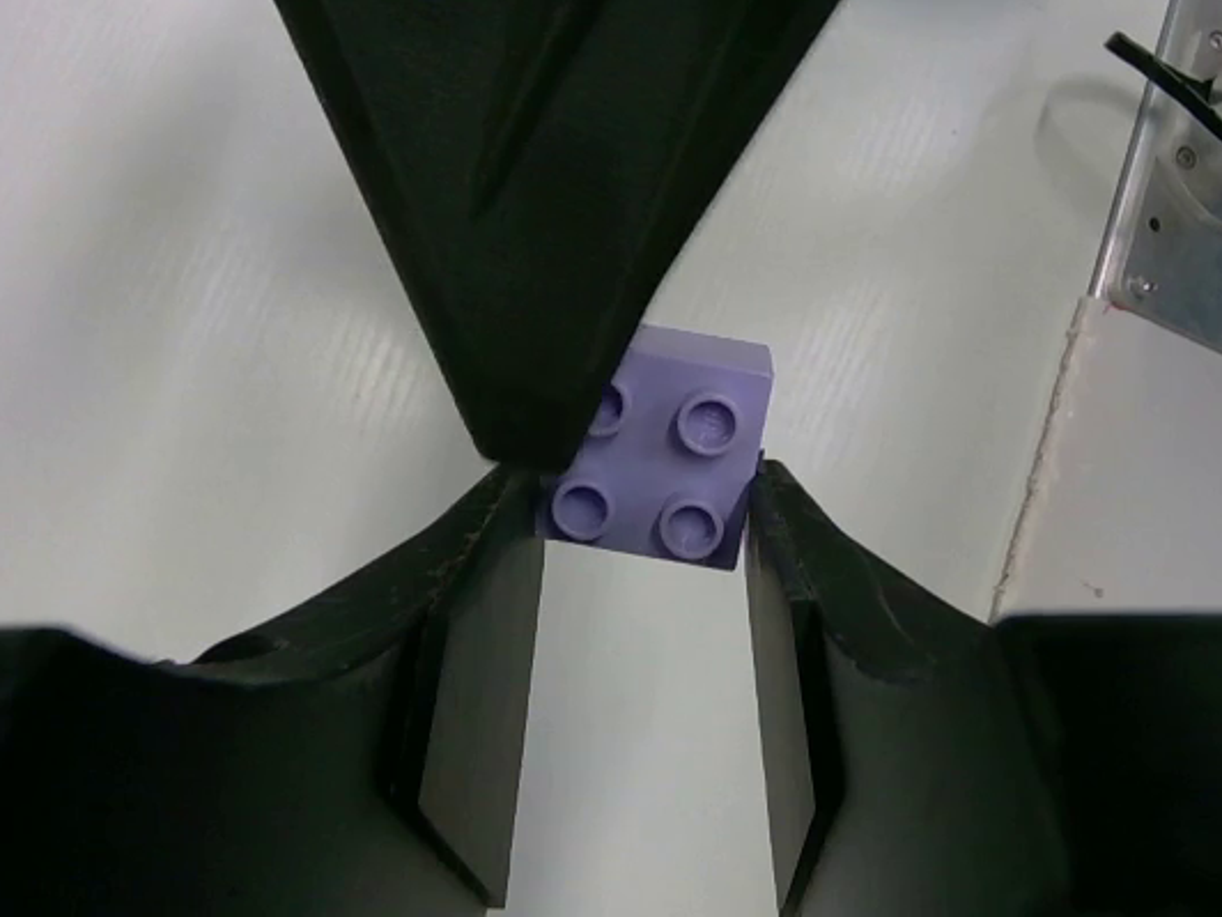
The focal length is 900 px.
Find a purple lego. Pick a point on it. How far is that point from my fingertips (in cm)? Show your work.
Where the fingertips would meet: at (643, 479), depth ≈ 14.9 cm
Purple lego: at (658, 479), depth ≈ 13.0 cm
Forward = object depth − fingertip depth = 13.0 − 14.9 = -1.9 cm
Right of the fingertips ≈ 0.3 cm
Down from the fingertips ≈ -0.2 cm
Distance = √(forward² + right² + down²) = √((-1.9)² + 0.3² + (-0.2)²) = 1.9 cm
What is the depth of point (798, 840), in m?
0.084
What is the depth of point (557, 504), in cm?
12.9
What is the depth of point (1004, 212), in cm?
39.0
